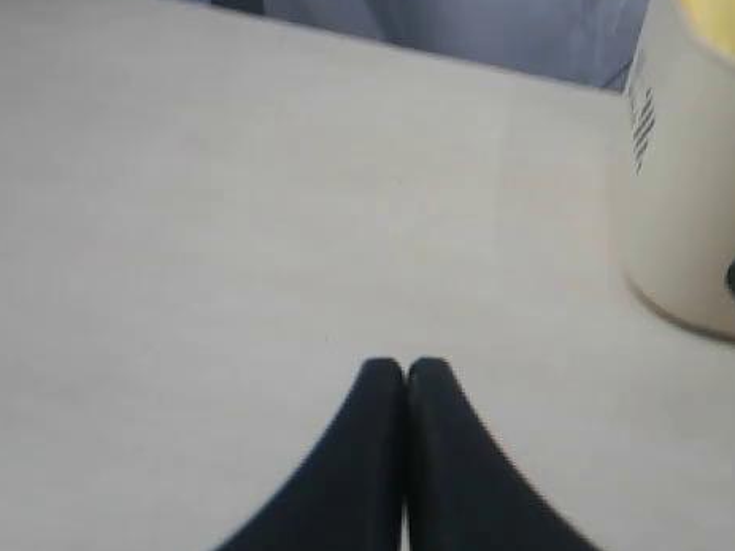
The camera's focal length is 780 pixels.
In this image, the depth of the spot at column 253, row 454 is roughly 33.1 cm.
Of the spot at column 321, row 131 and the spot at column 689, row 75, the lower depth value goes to the spot at column 689, row 75.
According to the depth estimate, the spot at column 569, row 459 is 35.0 cm from the camera.
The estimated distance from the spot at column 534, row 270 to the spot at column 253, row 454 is 20.1 cm.
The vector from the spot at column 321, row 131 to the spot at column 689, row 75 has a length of 25.5 cm.
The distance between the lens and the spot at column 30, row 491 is 30.7 cm.
